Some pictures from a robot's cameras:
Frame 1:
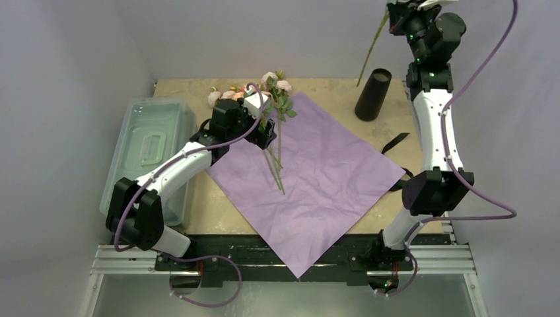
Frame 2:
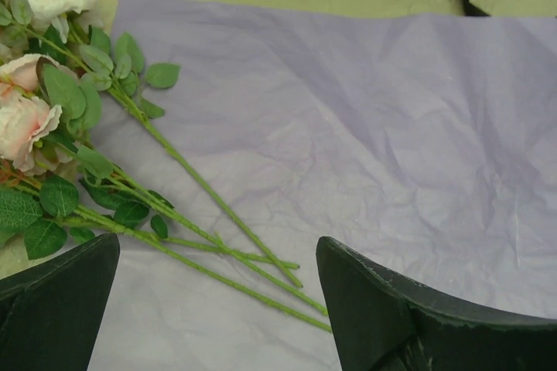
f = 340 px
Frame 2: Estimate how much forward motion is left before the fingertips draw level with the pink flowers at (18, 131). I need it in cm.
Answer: About 13.8 cm
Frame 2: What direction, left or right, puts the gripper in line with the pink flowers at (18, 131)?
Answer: Left
